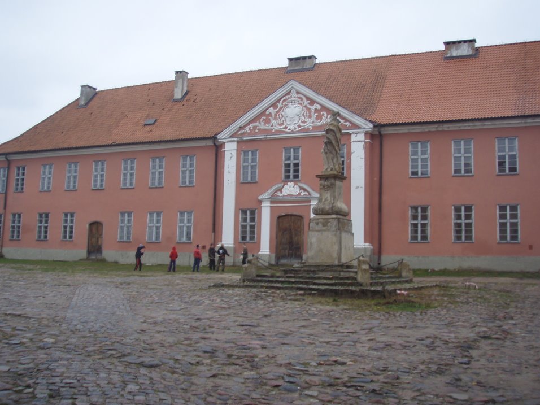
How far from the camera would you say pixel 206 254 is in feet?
105

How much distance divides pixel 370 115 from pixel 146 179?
13.3m

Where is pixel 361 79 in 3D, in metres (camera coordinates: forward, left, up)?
(31.83, -4.91, 6.55)

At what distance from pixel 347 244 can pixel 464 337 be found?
925 cm

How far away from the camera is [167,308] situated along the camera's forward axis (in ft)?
39.5

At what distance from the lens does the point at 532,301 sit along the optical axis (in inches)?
562

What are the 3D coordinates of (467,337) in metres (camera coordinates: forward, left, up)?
(8.83, -2.94, -2.01)

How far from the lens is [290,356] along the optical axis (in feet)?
24.0

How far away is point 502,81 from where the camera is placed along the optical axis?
28558 mm

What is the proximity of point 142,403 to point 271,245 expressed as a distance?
24.7 m

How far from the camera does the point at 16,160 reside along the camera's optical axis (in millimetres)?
38586

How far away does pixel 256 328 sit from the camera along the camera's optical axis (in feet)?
31.0

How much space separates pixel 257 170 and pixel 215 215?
133 inches

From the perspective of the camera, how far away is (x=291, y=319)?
10.6 m

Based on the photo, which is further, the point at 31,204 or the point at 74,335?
the point at 31,204

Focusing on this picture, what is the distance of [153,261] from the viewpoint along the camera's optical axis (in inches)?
1305

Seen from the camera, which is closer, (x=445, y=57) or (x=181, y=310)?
(x=181, y=310)

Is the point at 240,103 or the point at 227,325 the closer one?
the point at 227,325

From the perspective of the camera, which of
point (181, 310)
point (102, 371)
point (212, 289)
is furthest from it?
point (212, 289)

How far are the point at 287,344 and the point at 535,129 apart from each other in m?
22.2

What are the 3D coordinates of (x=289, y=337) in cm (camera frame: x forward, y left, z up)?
(867, -28, -197)

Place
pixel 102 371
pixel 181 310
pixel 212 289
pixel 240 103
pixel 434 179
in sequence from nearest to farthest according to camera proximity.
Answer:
pixel 102 371 → pixel 181 310 → pixel 212 289 → pixel 434 179 → pixel 240 103

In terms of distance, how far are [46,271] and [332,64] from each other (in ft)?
63.2
